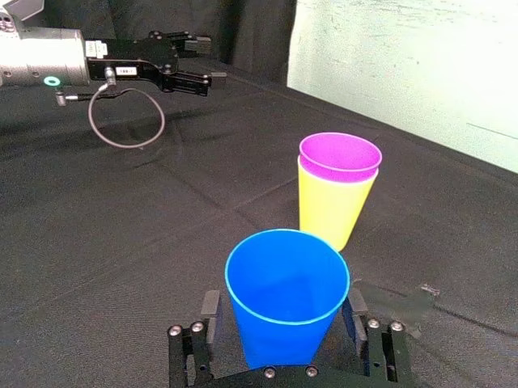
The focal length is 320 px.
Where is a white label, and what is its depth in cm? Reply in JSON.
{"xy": [125, 70], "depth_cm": 34.9}
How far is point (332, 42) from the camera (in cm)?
86.0
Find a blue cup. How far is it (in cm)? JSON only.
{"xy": [286, 278], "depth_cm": 20.9}
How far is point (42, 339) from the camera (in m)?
0.214
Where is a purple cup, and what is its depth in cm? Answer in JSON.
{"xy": [337, 157], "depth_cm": 28.1}
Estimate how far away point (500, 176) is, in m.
0.405
